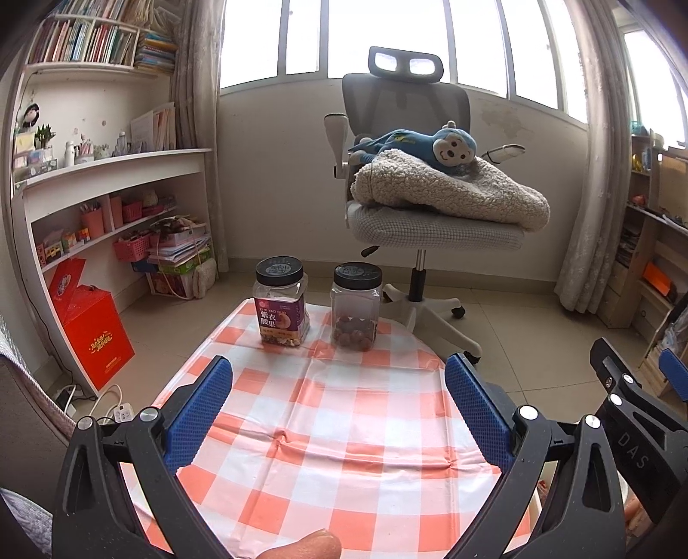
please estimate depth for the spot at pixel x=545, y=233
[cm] I'd say 115.0cm.
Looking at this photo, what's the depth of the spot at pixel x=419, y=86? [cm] Close to 81.7cm.
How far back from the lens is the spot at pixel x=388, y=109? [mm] I'd estimate 857mm.
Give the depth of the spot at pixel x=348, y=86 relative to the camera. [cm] I'd estimate 78.2cm.
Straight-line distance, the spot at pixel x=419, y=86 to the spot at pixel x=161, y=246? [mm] About 1363mm.
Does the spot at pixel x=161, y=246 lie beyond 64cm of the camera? Yes
